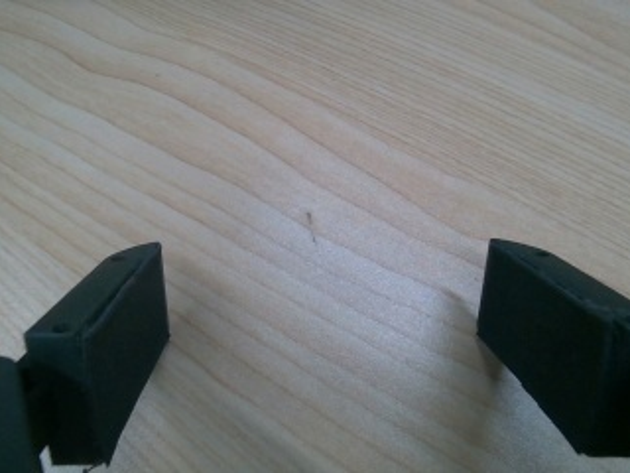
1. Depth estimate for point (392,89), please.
145 millimetres.
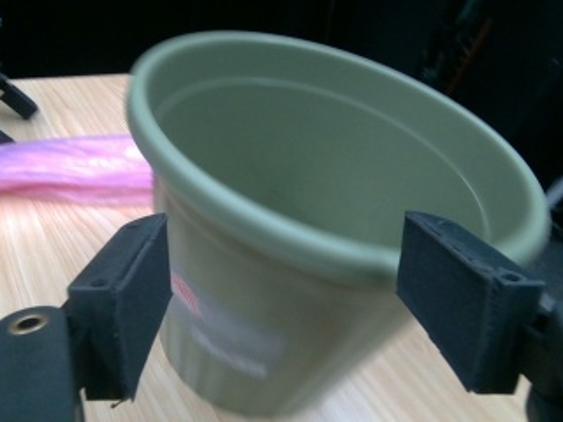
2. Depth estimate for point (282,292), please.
155 millimetres.
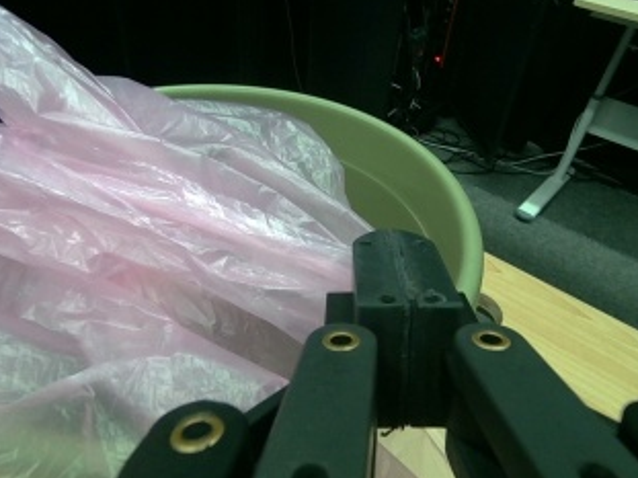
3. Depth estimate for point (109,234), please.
133 millimetres.
